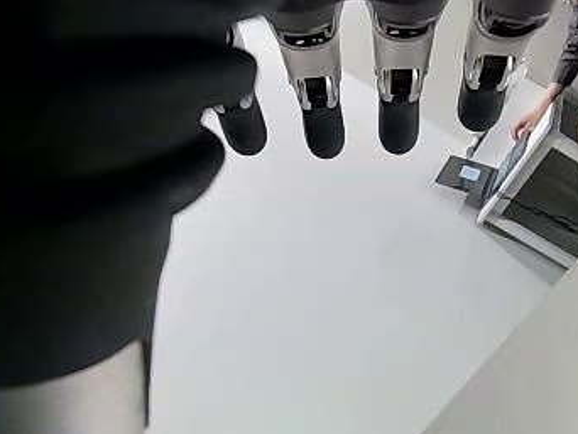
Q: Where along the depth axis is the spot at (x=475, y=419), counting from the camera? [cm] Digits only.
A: 55.4
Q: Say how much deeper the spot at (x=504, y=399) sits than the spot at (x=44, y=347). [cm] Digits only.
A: 44.2
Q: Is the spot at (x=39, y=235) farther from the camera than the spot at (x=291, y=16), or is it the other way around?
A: spot at (x=291, y=16)
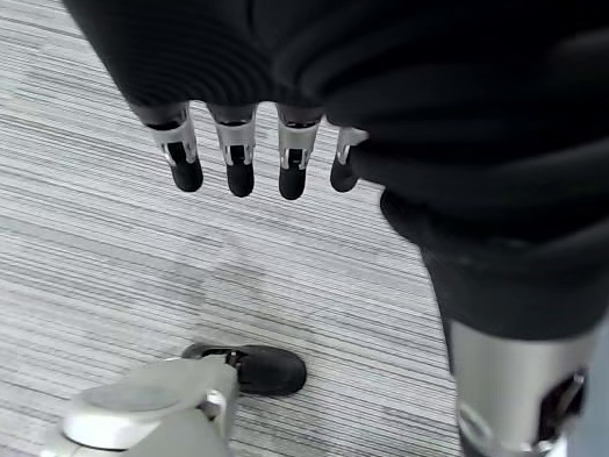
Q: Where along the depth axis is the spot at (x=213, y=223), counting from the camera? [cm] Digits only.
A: 60.2
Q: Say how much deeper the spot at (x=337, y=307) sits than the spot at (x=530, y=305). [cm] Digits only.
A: 51.6
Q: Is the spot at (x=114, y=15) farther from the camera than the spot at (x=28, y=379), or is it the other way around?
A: spot at (x=28, y=379)
